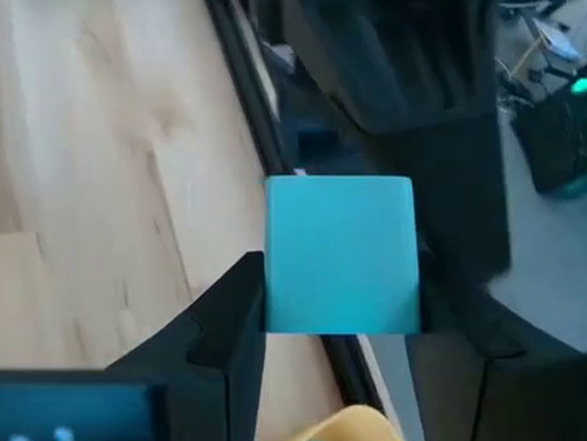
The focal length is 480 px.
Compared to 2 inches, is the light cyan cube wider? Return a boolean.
false
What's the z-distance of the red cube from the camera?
I don't see a red cube.
